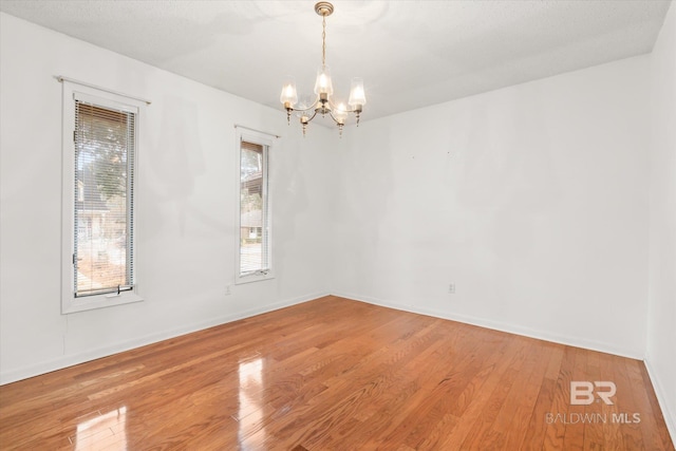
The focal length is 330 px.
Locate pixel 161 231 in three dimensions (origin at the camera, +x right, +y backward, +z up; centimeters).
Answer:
(-186, -344, -7)

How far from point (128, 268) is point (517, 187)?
167 inches

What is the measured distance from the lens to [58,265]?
9.13 feet

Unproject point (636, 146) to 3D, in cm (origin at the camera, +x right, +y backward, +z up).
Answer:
(280, -307, 74)

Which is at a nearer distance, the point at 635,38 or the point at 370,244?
the point at 635,38

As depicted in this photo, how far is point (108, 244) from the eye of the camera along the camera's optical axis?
10.2 ft

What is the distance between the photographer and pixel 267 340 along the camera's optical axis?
344 centimetres

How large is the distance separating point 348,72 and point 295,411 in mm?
3105

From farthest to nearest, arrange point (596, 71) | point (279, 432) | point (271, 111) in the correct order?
point (271, 111) → point (596, 71) → point (279, 432)

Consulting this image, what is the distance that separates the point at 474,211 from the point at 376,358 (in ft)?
7.18

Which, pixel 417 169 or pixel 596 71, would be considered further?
pixel 417 169

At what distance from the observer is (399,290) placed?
187 inches

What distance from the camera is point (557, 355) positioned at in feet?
10.3

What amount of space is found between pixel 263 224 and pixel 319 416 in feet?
9.44

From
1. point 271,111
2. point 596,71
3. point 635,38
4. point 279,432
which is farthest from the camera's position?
point 271,111

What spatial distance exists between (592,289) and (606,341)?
1.66 ft

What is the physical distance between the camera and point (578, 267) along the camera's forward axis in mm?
3367

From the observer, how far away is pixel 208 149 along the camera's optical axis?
3836 mm

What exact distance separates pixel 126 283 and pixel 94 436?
5.36 ft

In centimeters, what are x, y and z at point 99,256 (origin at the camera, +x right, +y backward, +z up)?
(-222, -306, -29)

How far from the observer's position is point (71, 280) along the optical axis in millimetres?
2852

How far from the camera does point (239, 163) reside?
13.6ft

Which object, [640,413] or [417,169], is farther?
[417,169]
